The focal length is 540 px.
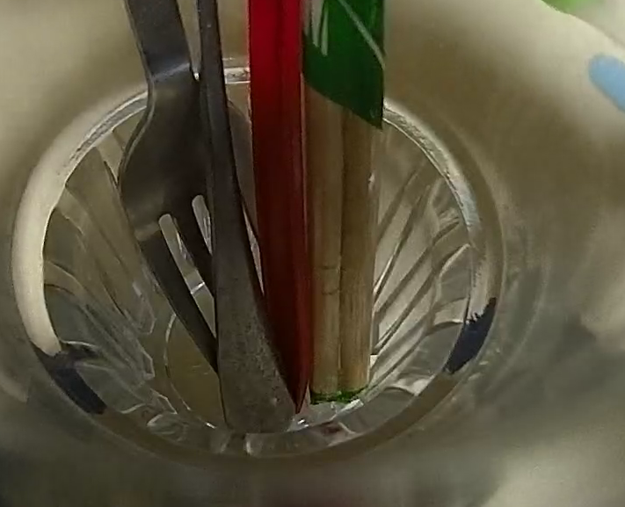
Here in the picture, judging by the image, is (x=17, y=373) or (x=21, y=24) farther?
(x=21, y=24)

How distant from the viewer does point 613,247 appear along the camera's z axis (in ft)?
0.478

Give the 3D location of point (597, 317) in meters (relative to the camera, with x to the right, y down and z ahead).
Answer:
(0.078, 0.020, 0.134)

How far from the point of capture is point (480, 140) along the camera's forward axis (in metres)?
0.160

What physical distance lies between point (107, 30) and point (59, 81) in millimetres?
28

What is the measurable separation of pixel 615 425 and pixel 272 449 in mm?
85

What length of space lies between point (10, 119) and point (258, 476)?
0.414 feet

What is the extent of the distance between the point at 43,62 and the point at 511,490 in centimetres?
18.7

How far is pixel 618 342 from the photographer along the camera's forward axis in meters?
0.130

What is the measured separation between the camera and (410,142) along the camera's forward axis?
157 millimetres

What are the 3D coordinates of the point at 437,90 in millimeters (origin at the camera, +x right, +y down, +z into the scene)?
(42, -53, 169)

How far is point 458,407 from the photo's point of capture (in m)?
0.119

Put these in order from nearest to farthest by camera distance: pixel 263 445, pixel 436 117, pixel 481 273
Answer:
pixel 263 445 < pixel 481 273 < pixel 436 117

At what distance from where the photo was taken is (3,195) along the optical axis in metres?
0.134

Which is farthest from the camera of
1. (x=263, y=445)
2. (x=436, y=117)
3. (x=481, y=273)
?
(x=436, y=117)

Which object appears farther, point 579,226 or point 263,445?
point 579,226

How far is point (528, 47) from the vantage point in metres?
0.186

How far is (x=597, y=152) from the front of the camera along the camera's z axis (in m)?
0.163

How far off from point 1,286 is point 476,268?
12.4cm

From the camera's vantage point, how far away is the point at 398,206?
0.146 metres

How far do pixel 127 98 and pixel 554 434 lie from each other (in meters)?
0.151

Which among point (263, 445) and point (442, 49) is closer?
point (263, 445)

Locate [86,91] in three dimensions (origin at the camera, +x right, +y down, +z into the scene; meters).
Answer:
(-0.072, -0.049, 0.154)
